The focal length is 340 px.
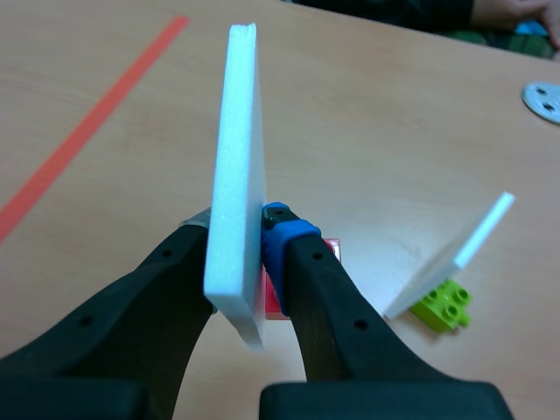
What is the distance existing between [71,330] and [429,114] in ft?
1.307

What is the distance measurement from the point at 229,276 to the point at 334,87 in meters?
0.362

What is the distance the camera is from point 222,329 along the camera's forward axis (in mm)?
235

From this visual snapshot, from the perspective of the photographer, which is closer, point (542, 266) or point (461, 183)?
point (542, 266)

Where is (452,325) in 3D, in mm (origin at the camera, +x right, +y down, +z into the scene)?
(114, 80, 231)

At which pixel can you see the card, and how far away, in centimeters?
(237, 175), 8.2 centimeters

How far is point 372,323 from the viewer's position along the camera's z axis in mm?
66

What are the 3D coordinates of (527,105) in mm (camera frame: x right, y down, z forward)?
(286, -122, 399)

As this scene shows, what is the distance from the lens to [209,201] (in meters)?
0.293

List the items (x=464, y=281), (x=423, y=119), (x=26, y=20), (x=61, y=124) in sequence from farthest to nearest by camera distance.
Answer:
1. (x=26, y=20)
2. (x=423, y=119)
3. (x=61, y=124)
4. (x=464, y=281)

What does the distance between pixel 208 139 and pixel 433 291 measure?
237 mm

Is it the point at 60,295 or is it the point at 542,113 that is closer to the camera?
the point at 60,295

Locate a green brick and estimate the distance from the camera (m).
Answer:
(445, 306), 0.233 m

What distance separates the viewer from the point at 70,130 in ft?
1.061

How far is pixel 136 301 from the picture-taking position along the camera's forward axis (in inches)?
2.81

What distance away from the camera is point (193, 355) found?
0.224 meters

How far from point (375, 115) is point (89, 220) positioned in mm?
296

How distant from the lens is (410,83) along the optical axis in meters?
0.410

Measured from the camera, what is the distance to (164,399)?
8.4 cm
